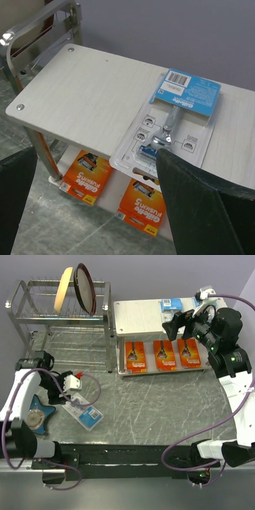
Relative to the gripper, the top board at (87, 101) is on the left.
Along the tool axis, the top board at (87, 101) sits beyond the tool tip by 0.157 metres.
